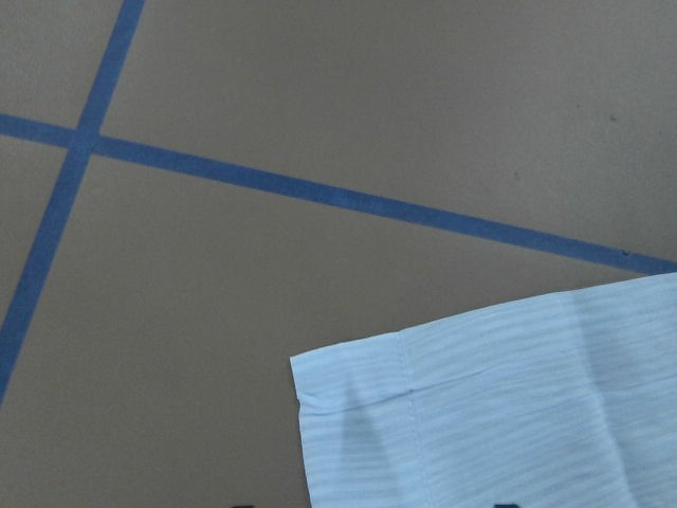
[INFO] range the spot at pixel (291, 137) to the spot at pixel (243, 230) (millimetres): 52
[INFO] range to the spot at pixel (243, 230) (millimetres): 220
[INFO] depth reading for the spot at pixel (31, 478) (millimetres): 183
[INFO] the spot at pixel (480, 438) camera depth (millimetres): 208
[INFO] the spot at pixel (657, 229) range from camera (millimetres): 251
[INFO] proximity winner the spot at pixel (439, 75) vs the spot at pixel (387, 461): spot at pixel (387, 461)
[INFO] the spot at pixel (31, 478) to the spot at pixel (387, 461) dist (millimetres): 136
